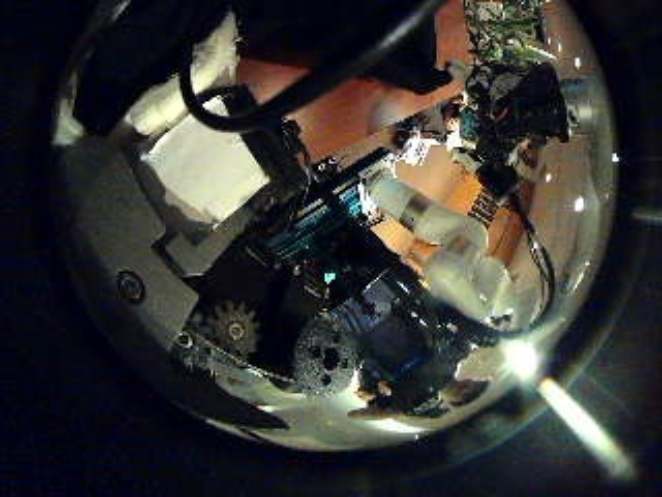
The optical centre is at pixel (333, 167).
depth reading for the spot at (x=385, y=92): 26 cm
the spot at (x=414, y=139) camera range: 139 cm
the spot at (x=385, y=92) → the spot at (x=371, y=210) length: 34 cm
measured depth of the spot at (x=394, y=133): 153 cm
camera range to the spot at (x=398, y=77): 25 cm
